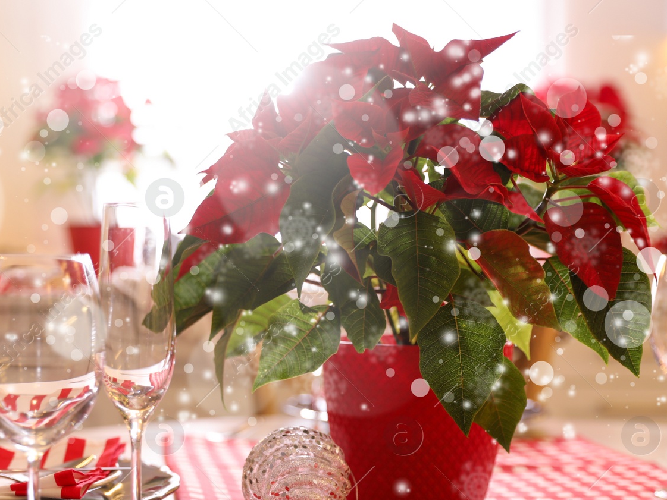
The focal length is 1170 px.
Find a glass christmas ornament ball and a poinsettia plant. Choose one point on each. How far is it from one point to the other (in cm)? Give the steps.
Glass christmas ornament ball: at (296, 481), depth ≈ 75.7 cm
Poinsettia plant: at (417, 226), depth ≈ 72.8 cm
Gap in the image plane ≈ 18.0 cm
Depth gap = 75.7 - 72.8 = 2.9 cm
Straight-line distance = √(gap in the image plane² + depth gap²) = √(18.0² + 2.9²) = 18.2 cm
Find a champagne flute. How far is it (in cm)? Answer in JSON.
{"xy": [136, 357], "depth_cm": 70.5}
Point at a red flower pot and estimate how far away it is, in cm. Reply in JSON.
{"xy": [403, 439], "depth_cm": 79.9}
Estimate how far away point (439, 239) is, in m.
0.721
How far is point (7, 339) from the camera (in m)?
0.651
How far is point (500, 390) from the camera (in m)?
0.746
